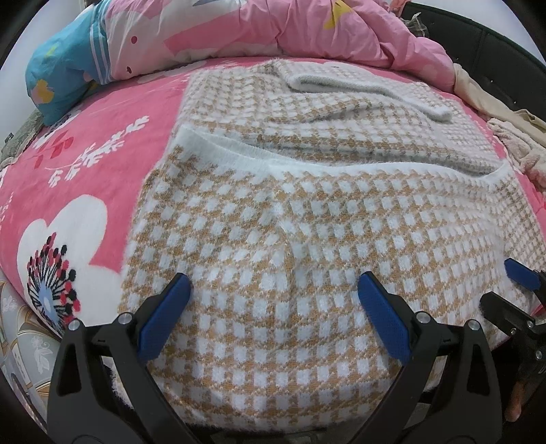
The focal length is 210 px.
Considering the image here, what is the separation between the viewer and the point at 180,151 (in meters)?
0.12

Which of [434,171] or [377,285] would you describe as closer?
[377,285]

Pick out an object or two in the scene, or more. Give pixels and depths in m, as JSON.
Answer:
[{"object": "pink blanket", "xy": [102, 164], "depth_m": 0.170}, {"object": "checked sweater", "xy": [307, 222], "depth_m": 0.111}]

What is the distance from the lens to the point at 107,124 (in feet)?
0.73

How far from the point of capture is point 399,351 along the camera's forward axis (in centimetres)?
5.8

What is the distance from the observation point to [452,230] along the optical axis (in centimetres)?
10.3

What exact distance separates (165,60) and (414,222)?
564mm

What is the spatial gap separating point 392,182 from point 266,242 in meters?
0.09

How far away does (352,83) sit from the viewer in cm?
18.0

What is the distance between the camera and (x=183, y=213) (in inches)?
4.62

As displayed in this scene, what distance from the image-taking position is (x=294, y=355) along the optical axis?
8.7 centimetres

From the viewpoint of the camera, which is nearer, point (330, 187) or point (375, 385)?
point (375, 385)

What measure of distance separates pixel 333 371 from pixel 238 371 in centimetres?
4.8

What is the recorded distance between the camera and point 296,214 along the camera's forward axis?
0.367 feet

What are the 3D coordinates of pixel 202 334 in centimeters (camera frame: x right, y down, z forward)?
(-3.7, 6.0, 9.1)

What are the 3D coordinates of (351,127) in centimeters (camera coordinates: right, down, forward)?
(6.3, -7.3, 15.1)

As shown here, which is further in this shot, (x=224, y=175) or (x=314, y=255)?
(x=224, y=175)
